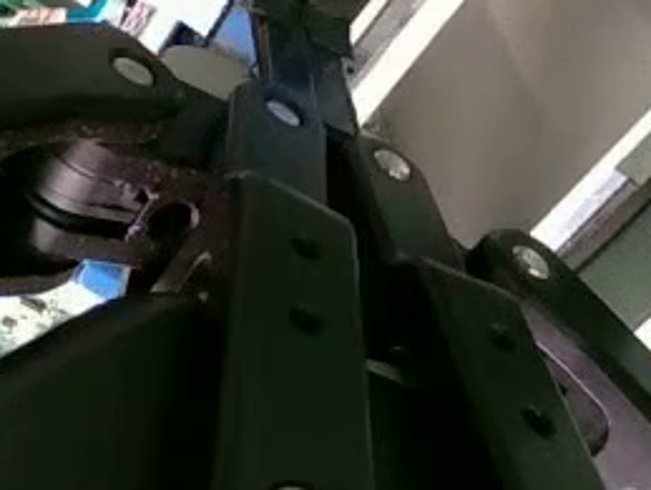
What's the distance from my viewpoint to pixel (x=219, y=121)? ~11.9 centimetres
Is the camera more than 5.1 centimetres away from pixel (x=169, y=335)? yes
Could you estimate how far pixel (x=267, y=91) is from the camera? ~12.8 centimetres
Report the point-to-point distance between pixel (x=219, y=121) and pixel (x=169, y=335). ~4.0 centimetres
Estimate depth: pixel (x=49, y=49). ~10.3 centimetres
